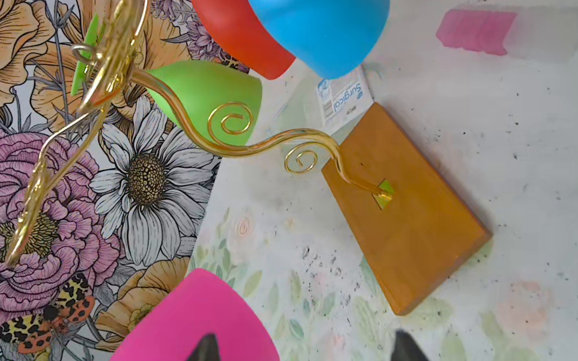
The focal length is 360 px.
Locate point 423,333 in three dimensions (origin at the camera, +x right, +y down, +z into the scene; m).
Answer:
(0.136, 0.140, 0.375)

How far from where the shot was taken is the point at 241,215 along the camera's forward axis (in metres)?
0.717

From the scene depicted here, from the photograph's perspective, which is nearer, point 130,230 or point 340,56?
point 340,56

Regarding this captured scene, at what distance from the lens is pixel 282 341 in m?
0.540

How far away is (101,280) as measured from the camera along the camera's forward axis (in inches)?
30.22

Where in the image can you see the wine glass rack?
(121, 48)

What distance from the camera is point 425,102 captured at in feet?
1.413

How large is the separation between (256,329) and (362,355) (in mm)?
246

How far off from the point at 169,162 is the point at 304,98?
1.150 ft

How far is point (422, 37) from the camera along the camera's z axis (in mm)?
454

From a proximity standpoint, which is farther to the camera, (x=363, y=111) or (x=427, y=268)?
(x=363, y=111)

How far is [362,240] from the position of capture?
43.6 centimetres

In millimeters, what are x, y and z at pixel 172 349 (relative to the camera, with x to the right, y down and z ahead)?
(-62, 84, 211)

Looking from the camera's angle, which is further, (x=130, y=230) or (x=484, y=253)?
(x=130, y=230)

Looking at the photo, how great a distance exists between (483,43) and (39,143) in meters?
0.740

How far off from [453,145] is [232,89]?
243mm

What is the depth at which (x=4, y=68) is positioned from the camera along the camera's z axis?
645 millimetres

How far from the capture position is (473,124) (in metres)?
0.375
